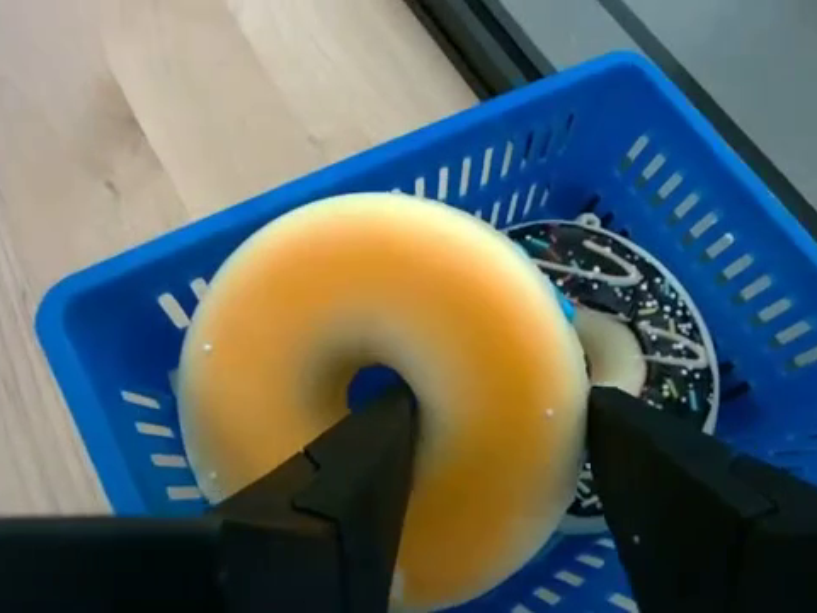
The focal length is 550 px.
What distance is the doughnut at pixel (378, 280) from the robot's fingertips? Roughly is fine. about 3 cm
